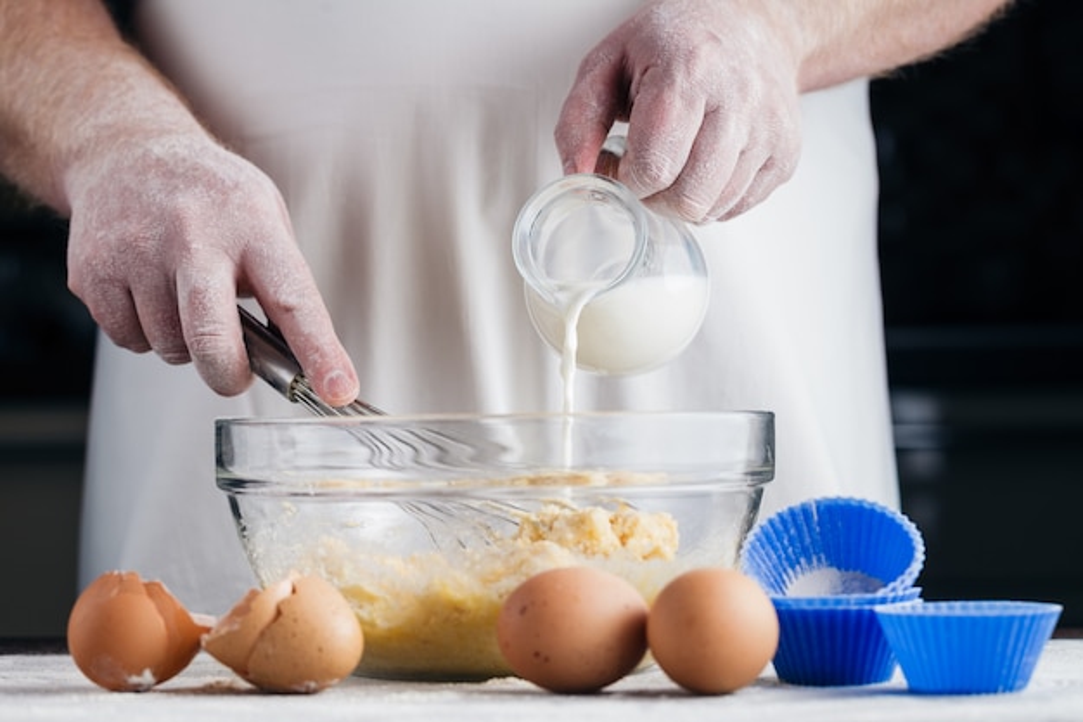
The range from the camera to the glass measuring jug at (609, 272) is 108.8 cm.
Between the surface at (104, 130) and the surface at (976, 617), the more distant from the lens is the surface at (104, 130).
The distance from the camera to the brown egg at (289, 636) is 89.5 cm.
